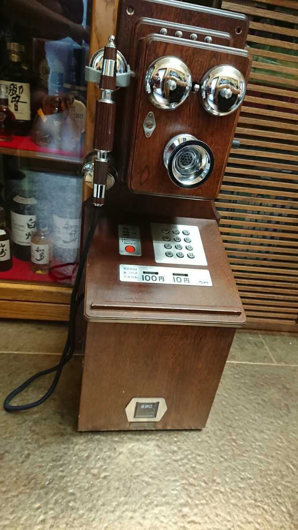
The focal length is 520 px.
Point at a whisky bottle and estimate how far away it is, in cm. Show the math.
Pixel: (23, 224)
Opposite edges: (21, 259), (24, 191)
Span in pixels = sqrt((24 - 21)**2 + (259 - 191)**2) = 68 px
Actual span ~ 22.8 cm
Distance from the camera = focal length * actual span / span in pixels = 520 * 22.8 / 68 = 174.4 cm
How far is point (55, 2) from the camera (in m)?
1.468
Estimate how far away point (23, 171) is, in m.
1.727
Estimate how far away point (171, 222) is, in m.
1.424
